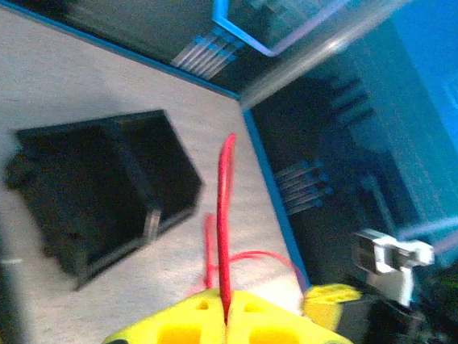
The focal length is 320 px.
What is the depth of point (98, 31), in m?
0.574
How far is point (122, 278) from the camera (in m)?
0.433
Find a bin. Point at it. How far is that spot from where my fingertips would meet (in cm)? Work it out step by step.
Where the fingertips would meet: at (225, 308), depth: about 9.3 cm
Bin: at (101, 186), depth: about 44.7 cm
Ahead = object depth - fingertip depth = 44.7 - 9.3 = 35.4 cm
Right of the fingertips: about -17.3 cm
Down from the fingertips: about -4.5 cm
Distance = sqrt(ahead^2 + right^2 + down^2) = sqrt(35.4^2 + (-17.3)^2 + (-4.5)^2) = 39.7 cm
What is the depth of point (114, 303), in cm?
41.2
